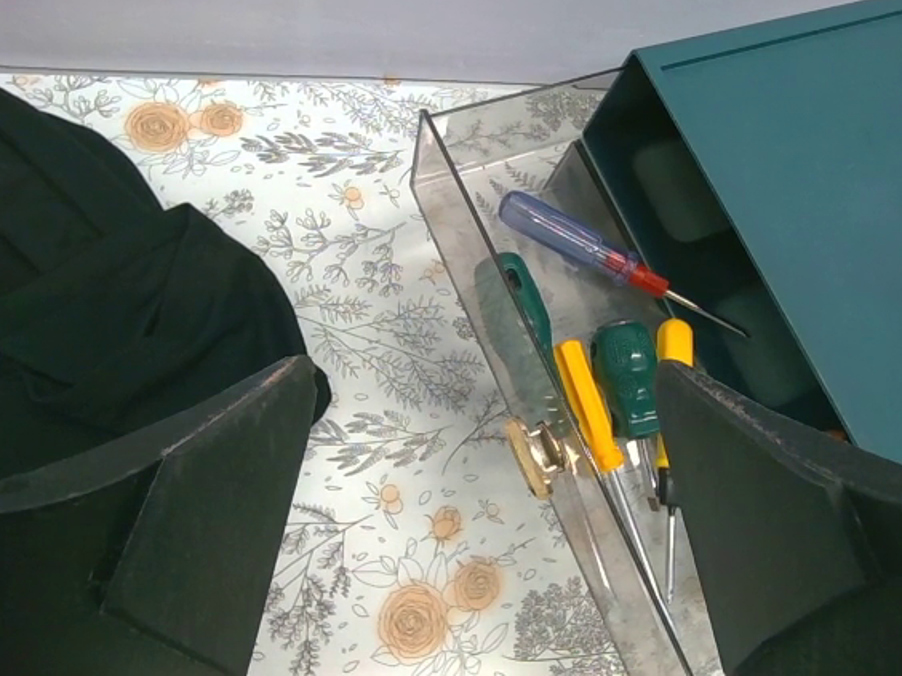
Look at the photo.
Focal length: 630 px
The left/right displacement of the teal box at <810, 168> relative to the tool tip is 16.7 cm right.
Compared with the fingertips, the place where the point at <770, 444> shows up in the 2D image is lower.
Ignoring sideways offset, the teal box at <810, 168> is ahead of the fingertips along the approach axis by 17.9 cm.
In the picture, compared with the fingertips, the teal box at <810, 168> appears higher.
